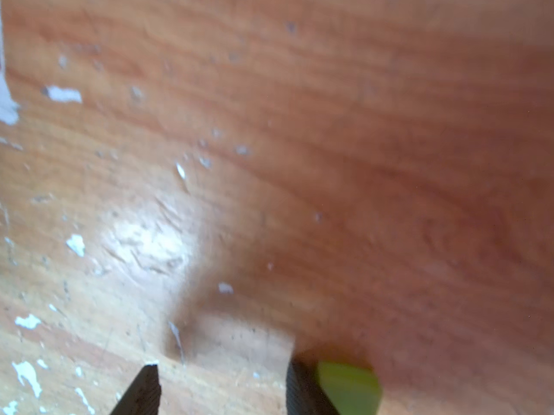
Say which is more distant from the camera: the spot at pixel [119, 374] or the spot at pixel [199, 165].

The spot at pixel [119, 374].

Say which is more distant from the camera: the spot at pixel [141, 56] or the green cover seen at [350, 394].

The green cover seen at [350, 394].

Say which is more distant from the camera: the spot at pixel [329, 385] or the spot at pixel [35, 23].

The spot at pixel [329, 385].

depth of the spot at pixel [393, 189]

3.0 inches.

